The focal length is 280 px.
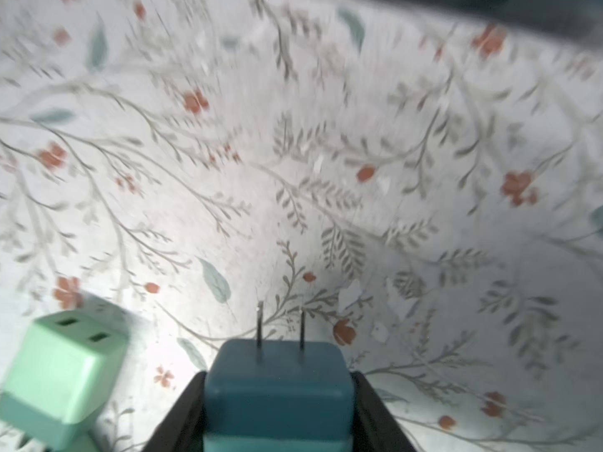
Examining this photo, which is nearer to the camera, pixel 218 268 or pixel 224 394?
pixel 224 394

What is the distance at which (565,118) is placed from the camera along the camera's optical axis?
0.159m

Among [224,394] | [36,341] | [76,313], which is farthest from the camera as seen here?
[76,313]

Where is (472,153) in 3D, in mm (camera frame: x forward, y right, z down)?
(157, 92, -37)

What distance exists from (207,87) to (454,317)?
0.180 meters

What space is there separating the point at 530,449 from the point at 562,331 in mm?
58

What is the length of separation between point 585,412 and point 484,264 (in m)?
0.084

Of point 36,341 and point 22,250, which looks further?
point 22,250

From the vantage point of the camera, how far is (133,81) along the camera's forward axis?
15.9cm

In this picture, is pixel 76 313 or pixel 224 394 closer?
pixel 224 394

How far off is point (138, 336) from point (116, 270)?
37 millimetres

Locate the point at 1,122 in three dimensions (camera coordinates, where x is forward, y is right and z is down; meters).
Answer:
(0.157, -0.180, -0.058)

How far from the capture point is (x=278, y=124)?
0.158m

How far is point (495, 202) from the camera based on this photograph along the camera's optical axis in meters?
0.156

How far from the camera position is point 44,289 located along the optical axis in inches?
5.94

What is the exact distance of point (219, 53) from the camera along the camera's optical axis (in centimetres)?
16.0

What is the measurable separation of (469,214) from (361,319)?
7.8 centimetres

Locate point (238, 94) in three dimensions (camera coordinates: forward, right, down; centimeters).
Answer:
(15.9, -3.7, -7.0)

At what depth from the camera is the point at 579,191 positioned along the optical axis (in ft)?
0.513

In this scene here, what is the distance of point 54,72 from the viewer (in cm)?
15.9

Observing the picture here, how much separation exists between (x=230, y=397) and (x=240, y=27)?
0.175 m

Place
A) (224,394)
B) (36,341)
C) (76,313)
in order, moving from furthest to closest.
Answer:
1. (76,313)
2. (36,341)
3. (224,394)

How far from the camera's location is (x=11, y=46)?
0.523 ft
